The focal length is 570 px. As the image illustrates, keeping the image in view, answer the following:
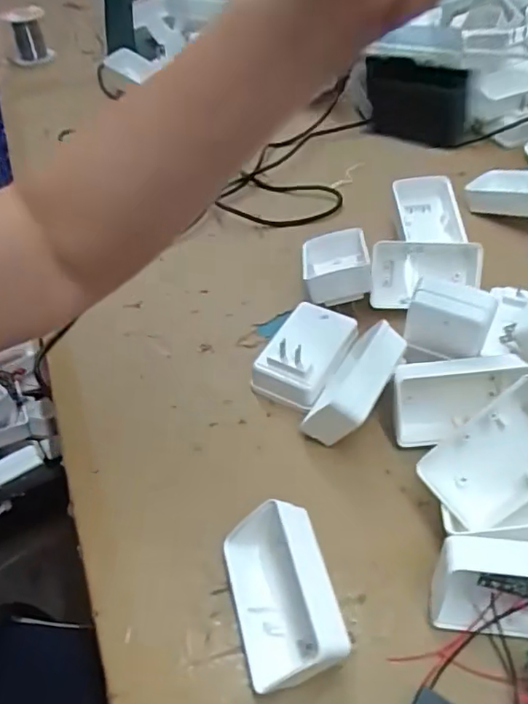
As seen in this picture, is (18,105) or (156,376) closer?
(156,376)

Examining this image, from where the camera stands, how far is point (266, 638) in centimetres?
31.1

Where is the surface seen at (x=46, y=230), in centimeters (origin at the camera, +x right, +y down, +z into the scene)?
(-12.1, -6.7, 31.8)

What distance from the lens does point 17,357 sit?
739 mm

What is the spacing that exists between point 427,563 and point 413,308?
16.8 cm

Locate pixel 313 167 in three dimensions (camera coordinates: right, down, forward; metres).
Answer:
(0.055, -0.207, 0.658)

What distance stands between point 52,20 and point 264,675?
3.504 ft

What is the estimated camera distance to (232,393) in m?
0.440

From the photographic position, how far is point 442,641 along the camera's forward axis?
0.314 meters

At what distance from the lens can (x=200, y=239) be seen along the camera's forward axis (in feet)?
1.939

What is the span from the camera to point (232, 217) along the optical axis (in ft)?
1.970

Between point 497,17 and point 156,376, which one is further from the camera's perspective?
point 497,17

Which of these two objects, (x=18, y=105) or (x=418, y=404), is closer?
(x=418, y=404)

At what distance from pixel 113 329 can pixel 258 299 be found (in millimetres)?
130

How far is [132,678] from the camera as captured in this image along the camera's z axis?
0.302 meters

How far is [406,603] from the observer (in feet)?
1.085

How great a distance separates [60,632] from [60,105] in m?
0.686

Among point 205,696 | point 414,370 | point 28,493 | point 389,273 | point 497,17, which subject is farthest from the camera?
point 497,17

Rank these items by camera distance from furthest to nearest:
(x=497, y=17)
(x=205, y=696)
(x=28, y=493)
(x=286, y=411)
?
(x=497, y=17), (x=28, y=493), (x=286, y=411), (x=205, y=696)

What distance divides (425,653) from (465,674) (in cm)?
2.2

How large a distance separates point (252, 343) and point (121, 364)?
11.0cm

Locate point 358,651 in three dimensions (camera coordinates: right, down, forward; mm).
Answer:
(54, 170, 313)

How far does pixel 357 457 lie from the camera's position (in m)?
0.402
